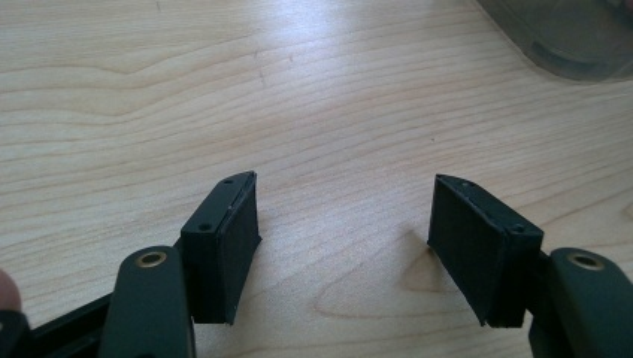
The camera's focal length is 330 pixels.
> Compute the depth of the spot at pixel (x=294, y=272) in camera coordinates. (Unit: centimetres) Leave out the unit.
10.3
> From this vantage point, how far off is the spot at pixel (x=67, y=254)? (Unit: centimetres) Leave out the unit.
10.2
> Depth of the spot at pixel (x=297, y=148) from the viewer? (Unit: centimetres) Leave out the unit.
12.8
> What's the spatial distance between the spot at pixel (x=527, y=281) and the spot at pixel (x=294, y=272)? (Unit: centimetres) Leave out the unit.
6.3
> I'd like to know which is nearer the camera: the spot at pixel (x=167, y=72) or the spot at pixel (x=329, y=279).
spot at pixel (x=329, y=279)
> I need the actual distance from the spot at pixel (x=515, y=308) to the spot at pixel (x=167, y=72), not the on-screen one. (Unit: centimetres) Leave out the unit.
15.4
